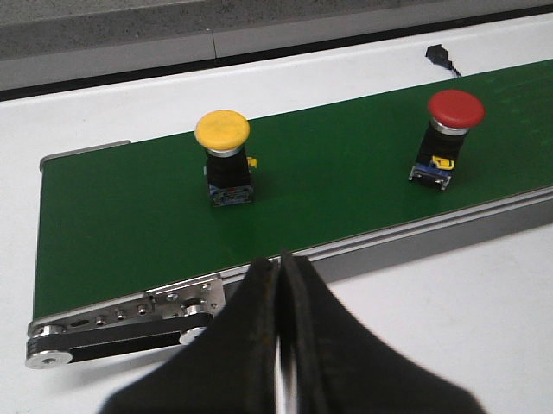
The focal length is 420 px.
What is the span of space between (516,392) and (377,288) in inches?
4.93

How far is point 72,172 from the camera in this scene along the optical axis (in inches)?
14.48

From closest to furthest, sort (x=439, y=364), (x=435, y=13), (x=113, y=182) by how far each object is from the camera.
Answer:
1. (x=439, y=364)
2. (x=113, y=182)
3. (x=435, y=13)

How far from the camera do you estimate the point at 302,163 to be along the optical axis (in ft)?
1.23

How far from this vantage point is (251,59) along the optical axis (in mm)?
588

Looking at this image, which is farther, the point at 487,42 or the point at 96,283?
the point at 487,42

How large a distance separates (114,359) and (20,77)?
1.224 feet

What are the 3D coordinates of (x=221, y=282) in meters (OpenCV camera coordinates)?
(-0.041, 0.068, 0.313)

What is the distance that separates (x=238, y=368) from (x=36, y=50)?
1.787ft

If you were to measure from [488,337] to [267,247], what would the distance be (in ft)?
0.65

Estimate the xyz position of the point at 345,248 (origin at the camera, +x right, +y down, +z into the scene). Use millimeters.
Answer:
(53, 46, 332)

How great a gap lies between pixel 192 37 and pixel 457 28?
0.37m

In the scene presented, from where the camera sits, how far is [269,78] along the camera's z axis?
559 millimetres

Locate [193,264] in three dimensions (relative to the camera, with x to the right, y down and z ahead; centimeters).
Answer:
(-6.1, 5.5, 31.3)

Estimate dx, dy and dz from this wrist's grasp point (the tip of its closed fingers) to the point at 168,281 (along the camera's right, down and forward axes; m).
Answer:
(-0.077, 0.033, 0.188)

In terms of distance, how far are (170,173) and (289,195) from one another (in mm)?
105

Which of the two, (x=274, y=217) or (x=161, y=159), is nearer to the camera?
(x=274, y=217)

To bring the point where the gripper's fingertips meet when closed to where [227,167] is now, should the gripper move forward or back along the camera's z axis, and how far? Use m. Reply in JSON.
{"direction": "forward", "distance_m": 0.192}

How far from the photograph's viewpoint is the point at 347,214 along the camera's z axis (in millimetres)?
340

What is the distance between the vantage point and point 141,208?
34.5 centimetres

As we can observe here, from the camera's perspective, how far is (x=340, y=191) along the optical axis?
355 millimetres

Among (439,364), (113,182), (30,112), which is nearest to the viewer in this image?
(439,364)

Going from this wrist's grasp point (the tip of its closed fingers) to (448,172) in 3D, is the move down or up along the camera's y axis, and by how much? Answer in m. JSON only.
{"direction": "up", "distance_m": 0.047}

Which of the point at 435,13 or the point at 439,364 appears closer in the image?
the point at 439,364

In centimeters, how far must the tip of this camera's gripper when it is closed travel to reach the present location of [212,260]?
20.5

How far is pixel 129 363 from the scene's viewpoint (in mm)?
338

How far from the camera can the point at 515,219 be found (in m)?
0.40
